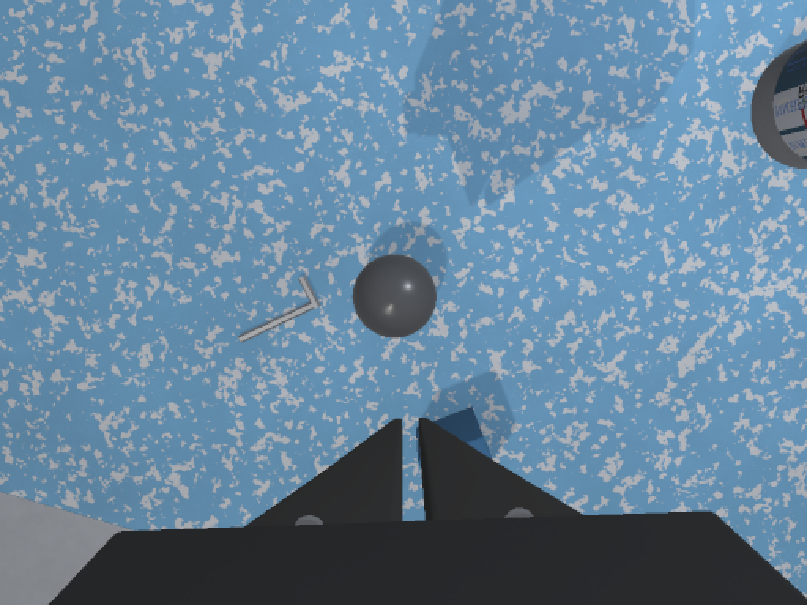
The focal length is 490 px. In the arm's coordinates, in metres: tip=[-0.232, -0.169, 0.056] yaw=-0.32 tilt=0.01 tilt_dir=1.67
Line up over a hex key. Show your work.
Hex key: at (287, 315)
Spot straight below the gripper: (407, 338)
Gap right in the image ≈ -0.062 m
Gap up in the image ≈ 0.014 m
Image right, in the arm's axes = (cos(yaw), sin(yaw)) = (cos(-0.32), sin(-0.32)) = (0.949, -0.315)
Image up, in the arm's axes = (-sin(yaw), cos(yaw)) = (0.315, 0.949)
Move = gap right × image right + gap up × image up = -0.062 × (0.949, -0.315) + 0.014 × (0.315, 0.949) = (-0.054, 0.033) m
New position = tip + move = (-0.232, -0.169) + (-0.054, 0.033) = (-0.286, -0.136) m
Length of the move = √((-0.054)² + 0.033²) = 0.063 m
Lined up before moving (within 0.02 m)? 0.063 ≥ 0.02, so no
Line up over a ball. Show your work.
Ball: at (394, 295)
Spot straight below the gripper: (407, 338)
Gap right in the image ≈ -0.005 m
Gap up in the image ≈ 0.028 m
Image right, in the arm's axes = (cos(yaw), sin(yaw)) = (cos(-0.32), sin(-0.32)) = (0.949, -0.315)
Image up, in the arm's axes = (-sin(yaw), cos(yaw)) = (0.315, 0.949)
Move = gap right × image right + gap up × image up = -0.005 × (0.949, -0.315) + 0.028 × (0.315, 0.949) = (0.004, 0.028) m
New position = tip + move = (-0.232, -0.169) + (0.004, 0.028) = (-0.228, -0.141) m
Length of the move = √(0.004² + 0.028²) = 0.028 m
Lined up before moving (within 0.02 m)? 0.028 ≥ 0.02, so no
